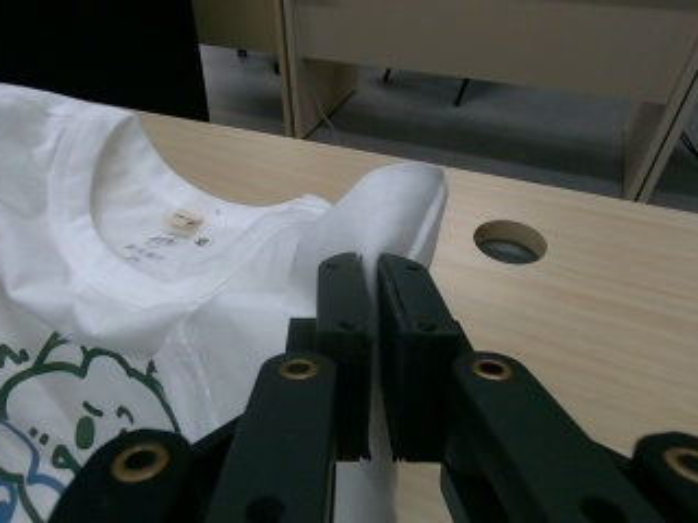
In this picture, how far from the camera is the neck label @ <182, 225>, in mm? The camera sees the neck label @ <182, 225> at a depth of 219 millimetres.
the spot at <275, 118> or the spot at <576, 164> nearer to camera Between the spot at <275, 118> and the spot at <576, 164>, the lens is nearest to the spot at <576, 164>.
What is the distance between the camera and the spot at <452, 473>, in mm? The estimated depth of the spot at <452, 473> from the camera is 75 millimetres.
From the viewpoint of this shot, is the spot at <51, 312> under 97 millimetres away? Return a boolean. false
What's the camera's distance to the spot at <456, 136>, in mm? The distance from the camera to the spot at <456, 136> is 1687 millimetres.
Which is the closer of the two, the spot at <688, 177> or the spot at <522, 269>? Depth-wise, of the spot at <688, 177> and the spot at <522, 269>, the nearer is the spot at <522, 269>.
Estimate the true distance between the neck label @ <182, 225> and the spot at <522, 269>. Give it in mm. As the crow flies, the neck label @ <182, 225> to the spot at <522, 269> is 227 millimetres.
